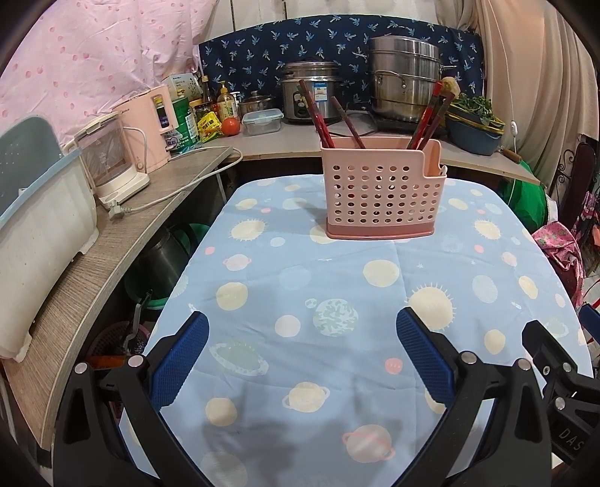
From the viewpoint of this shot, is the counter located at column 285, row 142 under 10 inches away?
no
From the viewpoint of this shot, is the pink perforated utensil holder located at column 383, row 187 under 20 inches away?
yes
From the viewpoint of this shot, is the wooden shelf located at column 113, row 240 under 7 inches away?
no
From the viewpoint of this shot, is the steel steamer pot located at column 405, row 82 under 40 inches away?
yes
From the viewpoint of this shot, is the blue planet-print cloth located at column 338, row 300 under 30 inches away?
yes
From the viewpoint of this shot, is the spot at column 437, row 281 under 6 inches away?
no
